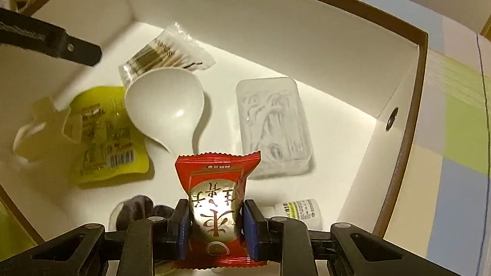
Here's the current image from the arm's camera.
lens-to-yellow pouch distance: 255 mm.
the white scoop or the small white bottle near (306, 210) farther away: The white scoop.
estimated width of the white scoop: 72 mm.
